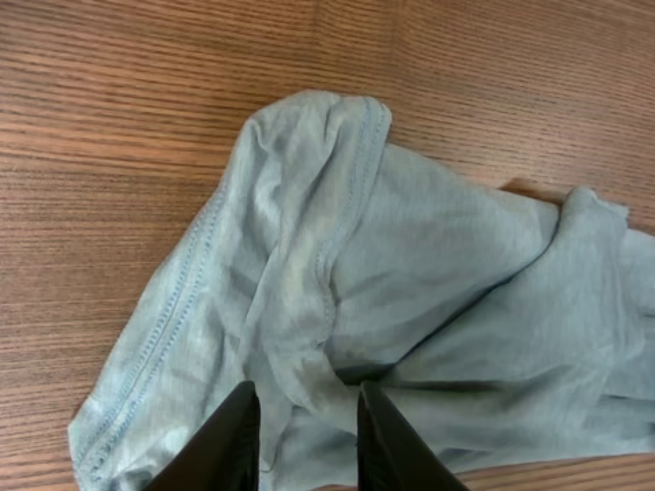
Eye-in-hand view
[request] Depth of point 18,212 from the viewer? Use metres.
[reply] 0.156 m
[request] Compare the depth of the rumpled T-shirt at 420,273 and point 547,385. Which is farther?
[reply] point 547,385
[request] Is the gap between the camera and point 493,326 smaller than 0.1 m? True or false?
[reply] false
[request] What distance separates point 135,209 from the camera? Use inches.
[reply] 6.7 in
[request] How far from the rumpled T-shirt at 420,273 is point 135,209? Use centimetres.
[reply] 12.5 cm
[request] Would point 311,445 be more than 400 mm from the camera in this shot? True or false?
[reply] false
